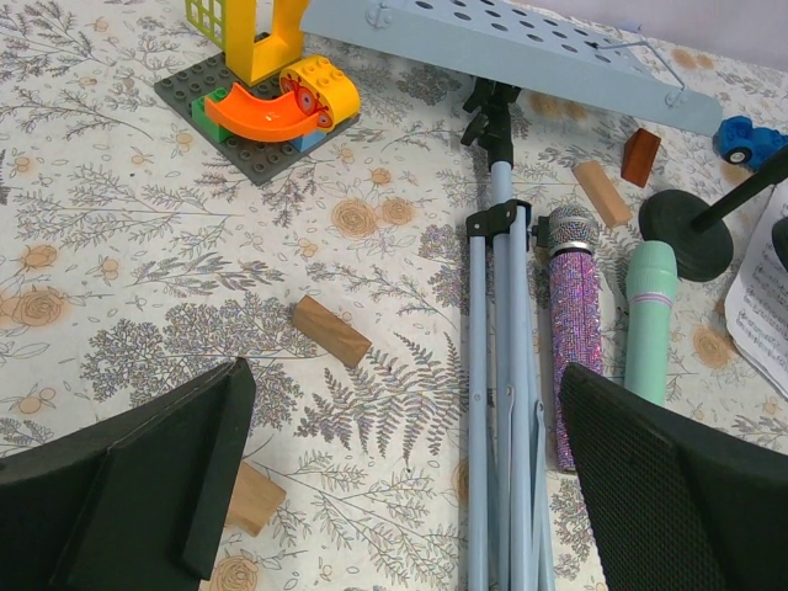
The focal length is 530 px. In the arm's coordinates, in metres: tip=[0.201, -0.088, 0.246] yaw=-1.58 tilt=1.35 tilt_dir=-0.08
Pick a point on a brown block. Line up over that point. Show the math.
Brown block: pixel (315, 320)
Where the gripper would land: (303, 482)
Error right in the image ≈ -0.005 m, ignoring height (the point only appears right of the landing spot because of the viewpoint)
Error up in the image ≈ 0.106 m
Image right, in the arm's axes = (cos(yaw), sin(yaw)) = (cos(-1.58), sin(-1.58)) = (-0.009, -1.000)
Image up, in the arm's axes = (-sin(yaw), cos(yaw)) = (1.000, -0.009)
Move = error right × image right + error up × image up = -0.005 × (-0.009, -1.000) + 0.106 × (1.000, -0.009) = (0.106, 0.004) m
Goal = tip + move = (0.201, -0.088) + (0.106, 0.004) = (0.307, -0.084) m
Length of the move = √(0.106² + 0.004²) = 0.106 m
Lined up before moving (within 0.02 m)? 0.106 ≥ 0.02, so no
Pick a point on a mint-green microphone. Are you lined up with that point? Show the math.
Mint-green microphone: pixel (653, 264)
Where the gripper would land: (303, 482)
Error right in the image ≈ 0.297 m
Error up in the image ≈ 0.201 m
Image right, in the arm's axes = (cos(yaw), sin(yaw)) = (cos(-1.58), sin(-1.58)) = (-0.009, -1.000)
Image up, in the arm's axes = (-sin(yaw), cos(yaw)) = (1.000, -0.009)
Move = error right × image right + error up × image up = 0.297 × (-0.009, -1.000) + 0.201 × (1.000, -0.009) = (0.198, -0.299) m
Goal = tip + move = (0.201, -0.088) + (0.198, -0.299) = (0.399, -0.387) m
Length of the move = √(0.198² + (-0.299)²) = 0.359 m
Lined up (within 0.02 m)? 0.359 ≥ 0.02, so no
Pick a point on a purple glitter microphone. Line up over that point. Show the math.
Purple glitter microphone: pixel (573, 233)
Where the gripper would land: (303, 482)
Error right in the image ≈ 0.210 m
Error up in the image ≈ 0.214 m
Image right, in the arm's axes = (cos(yaw), sin(yaw)) = (cos(-1.58), sin(-1.58)) = (-0.009, -1.000)
Image up, in the arm's axes = (-sin(yaw), cos(yaw)) = (1.000, -0.009)
Move = error right × image right + error up × image up = 0.210 × (-0.009, -1.000) + 0.214 × (1.000, -0.009) = (0.212, -0.212) m
Goal = tip + move = (0.201, -0.088) + (0.212, -0.212) = (0.413, -0.300) m
Length of the move = √(0.212² + (-0.212)²) = 0.300 m
Lined up before moving (within 0.02 m)? 0.300 ≥ 0.02, so no
